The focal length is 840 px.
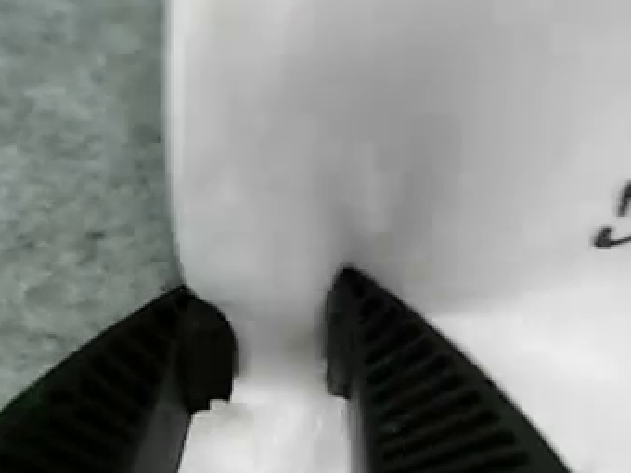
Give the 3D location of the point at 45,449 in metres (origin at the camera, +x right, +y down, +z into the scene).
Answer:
(-0.030, 0.023, 0.093)

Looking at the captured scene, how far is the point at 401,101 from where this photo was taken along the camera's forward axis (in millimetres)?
116

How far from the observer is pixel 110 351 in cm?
11.1

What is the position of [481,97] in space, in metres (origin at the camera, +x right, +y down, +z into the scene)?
(0.023, -0.019, 0.116)

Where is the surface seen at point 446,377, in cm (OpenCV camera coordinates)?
(1.6, 1.7, 10.5)

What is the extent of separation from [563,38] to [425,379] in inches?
1.89

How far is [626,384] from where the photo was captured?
14.1 centimetres

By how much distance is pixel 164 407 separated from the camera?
0.108 metres

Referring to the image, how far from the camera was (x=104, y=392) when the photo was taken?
0.339 ft

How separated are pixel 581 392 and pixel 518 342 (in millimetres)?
14

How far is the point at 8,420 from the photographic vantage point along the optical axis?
0.318 feet

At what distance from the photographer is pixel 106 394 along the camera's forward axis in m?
0.103

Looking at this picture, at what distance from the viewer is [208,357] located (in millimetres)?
123

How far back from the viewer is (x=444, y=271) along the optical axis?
13.2 centimetres
